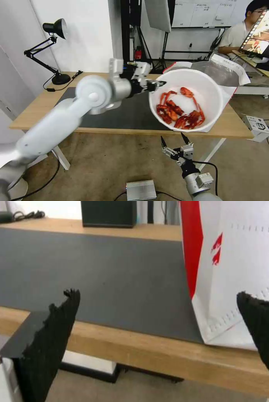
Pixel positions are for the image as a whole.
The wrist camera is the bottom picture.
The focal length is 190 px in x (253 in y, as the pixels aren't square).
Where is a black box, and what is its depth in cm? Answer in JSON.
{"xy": [109, 210], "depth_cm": 71.7}
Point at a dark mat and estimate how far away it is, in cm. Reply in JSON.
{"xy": [72, 266], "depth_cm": 40.5}
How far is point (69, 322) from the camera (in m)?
0.114
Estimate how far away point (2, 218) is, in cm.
81.4
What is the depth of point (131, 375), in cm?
129.6
